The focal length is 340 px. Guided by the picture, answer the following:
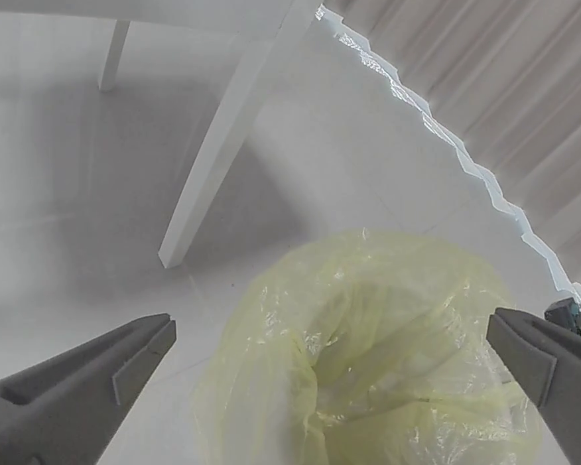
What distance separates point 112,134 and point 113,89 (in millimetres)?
121

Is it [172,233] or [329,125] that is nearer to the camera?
[172,233]

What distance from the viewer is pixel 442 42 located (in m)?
1.139

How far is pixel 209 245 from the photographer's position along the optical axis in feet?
1.720

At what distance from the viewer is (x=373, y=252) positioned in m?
0.270

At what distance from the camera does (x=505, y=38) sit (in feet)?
3.140

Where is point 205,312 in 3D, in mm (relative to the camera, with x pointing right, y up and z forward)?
(-114, -109, 467)

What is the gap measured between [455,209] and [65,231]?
3.154 feet

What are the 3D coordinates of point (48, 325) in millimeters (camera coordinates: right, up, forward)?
(-276, -118, 358)

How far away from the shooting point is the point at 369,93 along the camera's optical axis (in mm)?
1152

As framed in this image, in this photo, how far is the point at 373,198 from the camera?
0.795 m

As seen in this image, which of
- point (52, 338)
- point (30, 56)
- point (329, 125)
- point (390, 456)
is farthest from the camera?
point (329, 125)

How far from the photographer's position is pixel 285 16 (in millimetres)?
204

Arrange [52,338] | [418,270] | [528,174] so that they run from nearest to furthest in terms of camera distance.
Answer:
[418,270], [52,338], [528,174]

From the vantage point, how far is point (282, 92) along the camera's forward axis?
869 millimetres

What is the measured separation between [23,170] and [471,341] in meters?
0.597

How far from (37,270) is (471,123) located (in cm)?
141.2

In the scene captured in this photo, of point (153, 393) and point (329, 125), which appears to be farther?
point (329, 125)

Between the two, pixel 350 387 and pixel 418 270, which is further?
pixel 350 387

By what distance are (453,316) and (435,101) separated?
3.974ft

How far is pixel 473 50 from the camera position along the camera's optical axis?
3.598 ft

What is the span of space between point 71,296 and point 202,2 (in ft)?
1.227

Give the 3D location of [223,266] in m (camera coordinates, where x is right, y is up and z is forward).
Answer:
(-0.099, -0.052, 0.519)
